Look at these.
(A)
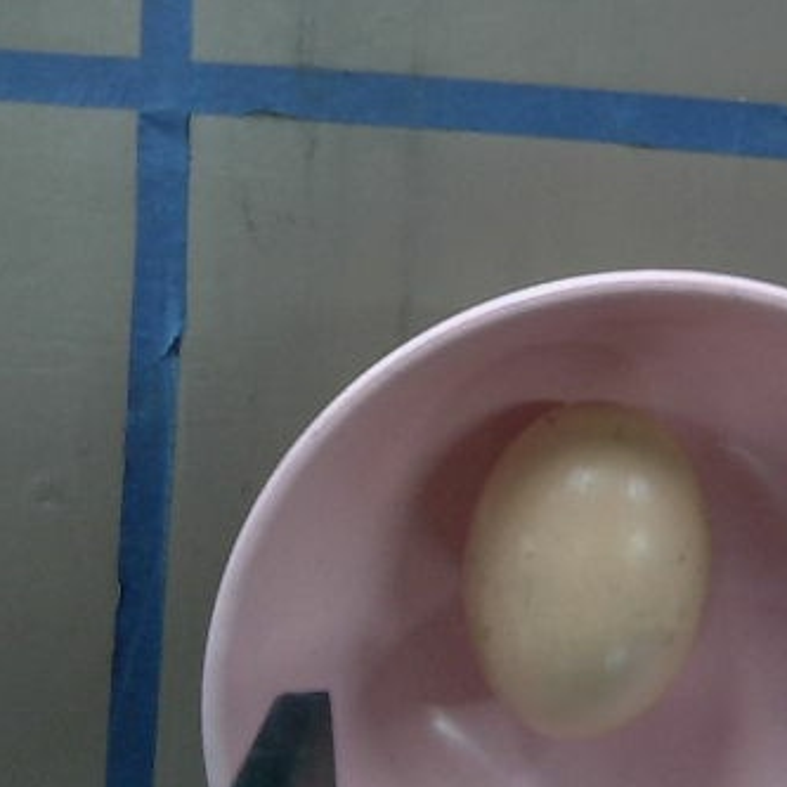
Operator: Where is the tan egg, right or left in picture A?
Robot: right
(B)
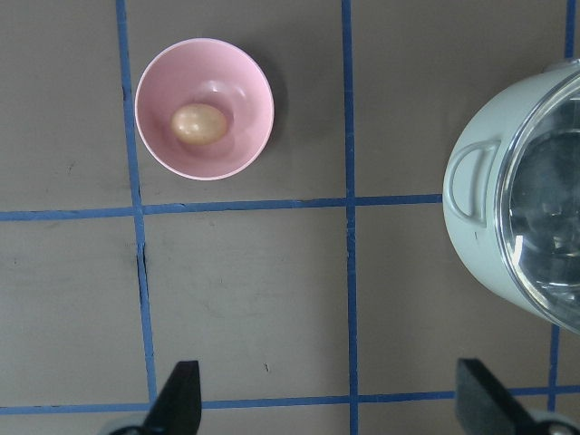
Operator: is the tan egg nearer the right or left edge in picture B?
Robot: left
